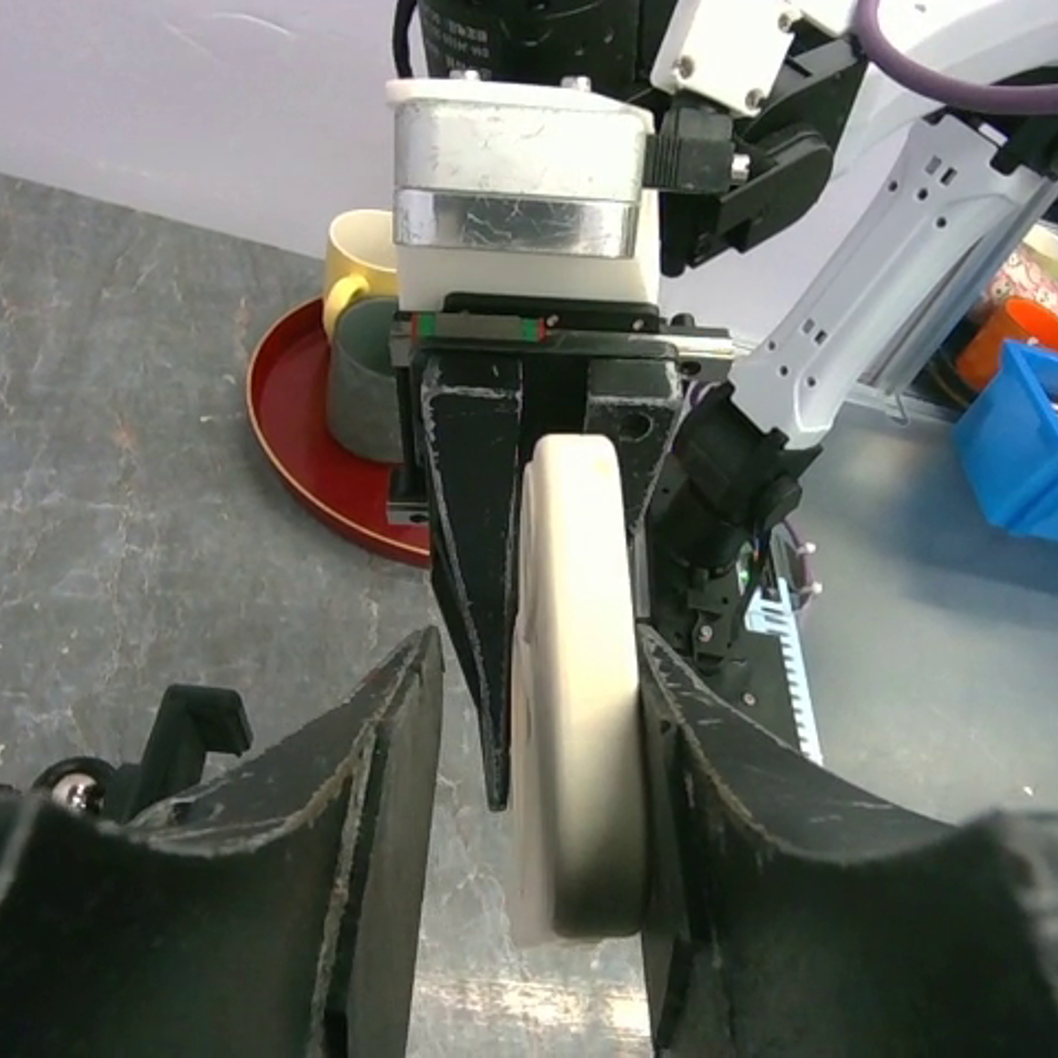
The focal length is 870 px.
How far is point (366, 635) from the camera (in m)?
0.538
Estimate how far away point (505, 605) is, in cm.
21.5
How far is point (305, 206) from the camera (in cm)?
77.7
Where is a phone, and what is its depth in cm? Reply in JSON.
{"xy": [580, 660], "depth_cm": 11.5}
